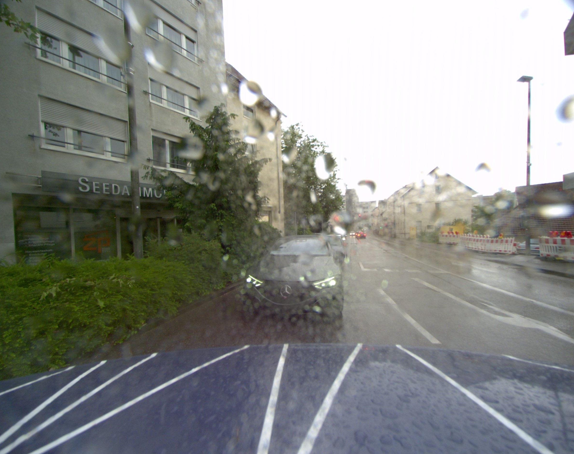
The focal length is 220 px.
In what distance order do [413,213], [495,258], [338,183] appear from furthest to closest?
[413,213] > [338,183] > [495,258]

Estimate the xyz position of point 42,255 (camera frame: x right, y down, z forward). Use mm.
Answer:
(-9292, 1091, 8281)

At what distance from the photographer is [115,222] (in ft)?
32.9

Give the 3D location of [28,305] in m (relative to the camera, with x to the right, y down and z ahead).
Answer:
(-3.10, 0.94, 2.60)

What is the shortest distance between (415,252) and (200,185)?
3874cm

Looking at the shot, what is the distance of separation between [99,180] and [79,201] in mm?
941

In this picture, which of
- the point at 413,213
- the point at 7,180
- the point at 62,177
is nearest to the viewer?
the point at 7,180

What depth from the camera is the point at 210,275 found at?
561cm

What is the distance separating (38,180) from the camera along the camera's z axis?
6496mm

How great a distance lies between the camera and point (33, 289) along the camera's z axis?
2.84 m

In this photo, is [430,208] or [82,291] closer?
[82,291]

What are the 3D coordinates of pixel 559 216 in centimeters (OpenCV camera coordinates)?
(2978, -115, 2392)

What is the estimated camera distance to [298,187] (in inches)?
932

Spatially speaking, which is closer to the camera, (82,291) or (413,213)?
(82,291)

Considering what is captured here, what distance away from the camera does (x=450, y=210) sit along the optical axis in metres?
35.5

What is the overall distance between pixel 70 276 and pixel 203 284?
2.51 meters

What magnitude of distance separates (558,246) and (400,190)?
3339 cm

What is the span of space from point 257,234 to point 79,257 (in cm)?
753

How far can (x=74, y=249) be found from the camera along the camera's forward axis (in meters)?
9.00

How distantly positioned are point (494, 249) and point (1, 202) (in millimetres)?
23512

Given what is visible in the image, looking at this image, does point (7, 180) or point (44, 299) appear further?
point (7, 180)

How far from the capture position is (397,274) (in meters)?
8.56

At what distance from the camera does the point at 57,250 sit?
28.2 feet
